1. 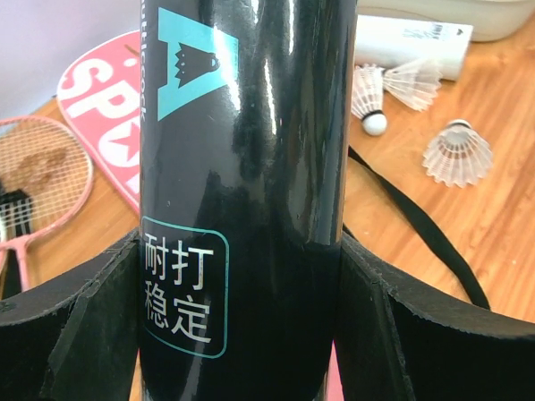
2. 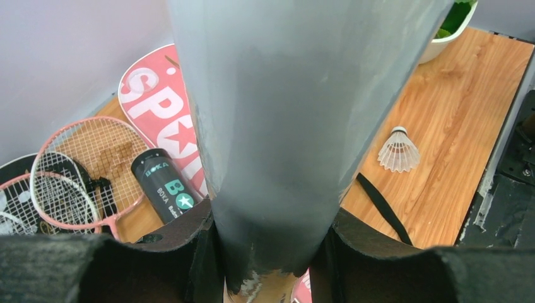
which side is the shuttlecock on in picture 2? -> right
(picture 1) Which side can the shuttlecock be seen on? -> right
